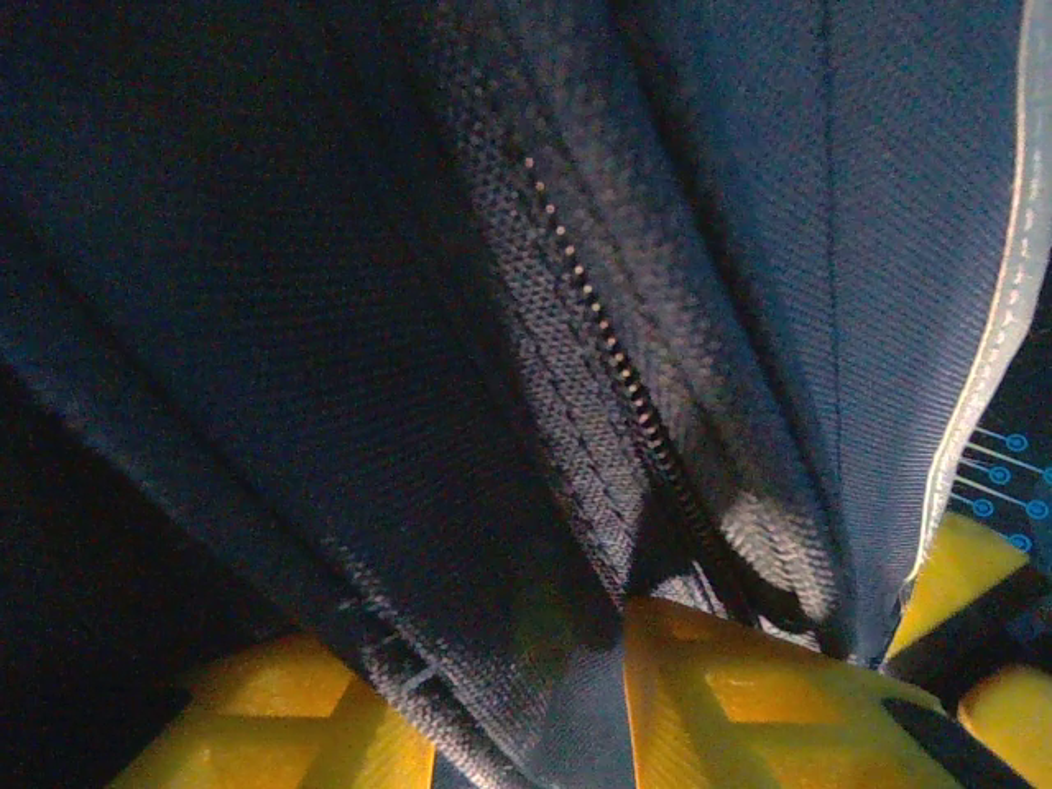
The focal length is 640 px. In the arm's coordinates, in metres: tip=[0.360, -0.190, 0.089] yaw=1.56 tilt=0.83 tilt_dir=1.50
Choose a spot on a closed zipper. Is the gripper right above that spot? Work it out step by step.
Closed zipper: at (609, 346)
Going straight down, the gripper lands at: (534, 628)
Gap right in the picture ≈ 0.001 m
Gap up in the picture ≈ 0.048 m
Picture right, in the arm's axes = (cos(yaw), sin(yaw)) = (cos(1.56), sin(1.56)) = (0.011, 1.000)
Picture up, in the arm's axes = (-sin(yaw), cos(yaw)) = (-1.000, 0.011)
Move = gap right × picture right + gap up × picture up = 0.001 × (0.011, 1.000) + 0.048 × (-1.000, 0.011) = (-0.048, 0.002) m
Goal = tip + move = (0.360, -0.190) + (-0.048, 0.002) = (0.312, -0.188) m
Length of the move = √((-0.048)² + 0.002²) = 0.048 m
Lined up (within 0.02 m)? 0.048 ≥ 0.02, so no
